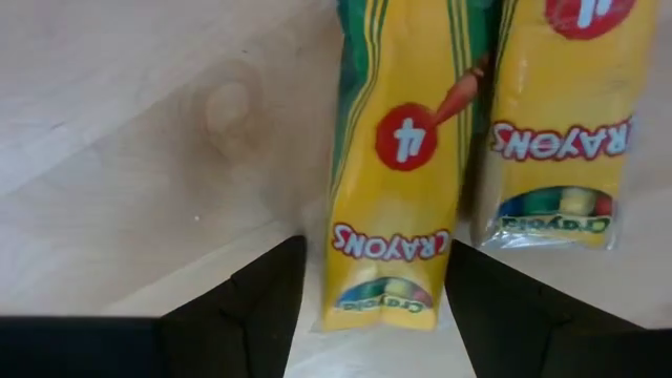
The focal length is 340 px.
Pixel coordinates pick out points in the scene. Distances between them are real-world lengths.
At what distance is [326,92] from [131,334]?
78 mm

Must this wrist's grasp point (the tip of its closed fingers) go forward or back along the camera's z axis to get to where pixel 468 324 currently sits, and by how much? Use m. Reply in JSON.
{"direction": "back", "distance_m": 0.023}

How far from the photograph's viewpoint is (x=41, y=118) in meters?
0.099

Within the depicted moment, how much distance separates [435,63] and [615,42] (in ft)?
0.129

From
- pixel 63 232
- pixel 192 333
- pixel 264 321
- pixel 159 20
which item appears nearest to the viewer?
pixel 192 333

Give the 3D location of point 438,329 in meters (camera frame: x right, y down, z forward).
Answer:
(0.039, 0.054, 0.134)

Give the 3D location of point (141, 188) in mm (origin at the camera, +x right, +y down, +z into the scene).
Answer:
(-63, -1, 108)

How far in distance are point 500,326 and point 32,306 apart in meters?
0.158

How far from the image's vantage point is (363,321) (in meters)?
0.097

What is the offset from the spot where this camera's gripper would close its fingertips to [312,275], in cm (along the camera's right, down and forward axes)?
(-2.0, 1.1, 1.3)

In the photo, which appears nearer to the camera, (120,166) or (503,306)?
(503,306)

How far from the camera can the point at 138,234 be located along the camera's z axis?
11.4 cm

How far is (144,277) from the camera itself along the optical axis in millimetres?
121

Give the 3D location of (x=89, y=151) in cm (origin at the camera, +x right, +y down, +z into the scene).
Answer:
(-7.6, -1.3, 10.3)

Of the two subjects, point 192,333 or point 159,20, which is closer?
point 192,333

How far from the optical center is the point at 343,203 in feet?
0.280

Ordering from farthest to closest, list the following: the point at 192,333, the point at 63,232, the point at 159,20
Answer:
1. the point at 63,232
2. the point at 159,20
3. the point at 192,333

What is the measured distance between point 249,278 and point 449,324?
0.093 m

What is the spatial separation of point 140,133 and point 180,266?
47 mm

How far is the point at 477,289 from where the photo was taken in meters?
0.083

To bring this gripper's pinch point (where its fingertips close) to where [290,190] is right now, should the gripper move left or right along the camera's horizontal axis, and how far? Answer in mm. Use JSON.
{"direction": "left", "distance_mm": 26}

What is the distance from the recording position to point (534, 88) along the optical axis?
7.8 cm

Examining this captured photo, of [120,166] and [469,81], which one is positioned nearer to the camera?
[469,81]

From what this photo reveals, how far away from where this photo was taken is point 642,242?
119 millimetres

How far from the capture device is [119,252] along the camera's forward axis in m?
0.117

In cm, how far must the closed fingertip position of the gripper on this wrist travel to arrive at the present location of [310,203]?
2.5

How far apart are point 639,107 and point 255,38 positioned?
115 millimetres
